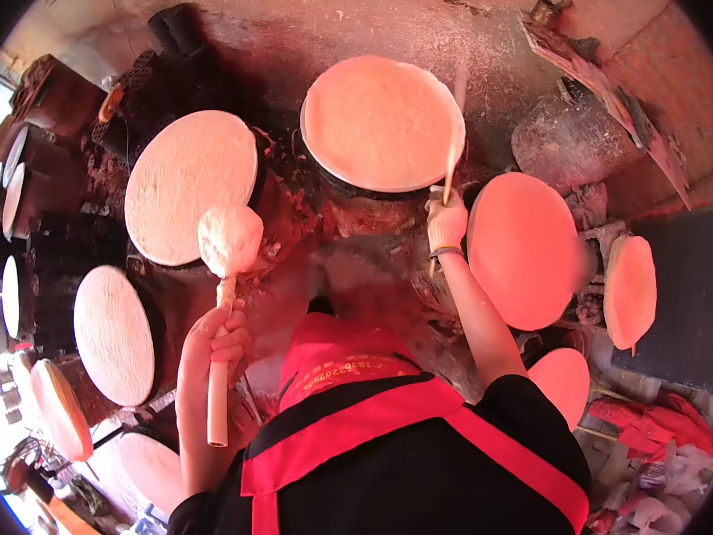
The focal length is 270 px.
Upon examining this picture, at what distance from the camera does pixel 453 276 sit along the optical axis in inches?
16.95

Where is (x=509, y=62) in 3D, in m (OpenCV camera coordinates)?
(0.576, -0.775, 0.691)

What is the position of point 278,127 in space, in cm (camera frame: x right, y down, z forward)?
(-44.7, -80.4, 137.6)

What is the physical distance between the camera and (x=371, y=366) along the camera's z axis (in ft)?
1.42

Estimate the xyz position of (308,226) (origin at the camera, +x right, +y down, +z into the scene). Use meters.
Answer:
(-0.181, -0.157, 1.026)

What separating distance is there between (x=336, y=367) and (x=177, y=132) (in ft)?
2.12

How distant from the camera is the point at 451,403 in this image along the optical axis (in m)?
0.23

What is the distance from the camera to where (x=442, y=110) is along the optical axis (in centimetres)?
54.4

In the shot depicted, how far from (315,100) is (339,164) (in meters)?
0.18

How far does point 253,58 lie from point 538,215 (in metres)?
1.35

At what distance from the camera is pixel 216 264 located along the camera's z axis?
358 mm

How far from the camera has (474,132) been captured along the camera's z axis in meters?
1.21

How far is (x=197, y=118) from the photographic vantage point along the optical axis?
511 mm

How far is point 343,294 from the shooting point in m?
1.33

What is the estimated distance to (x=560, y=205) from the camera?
21.84 inches

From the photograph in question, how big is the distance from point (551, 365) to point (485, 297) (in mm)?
349
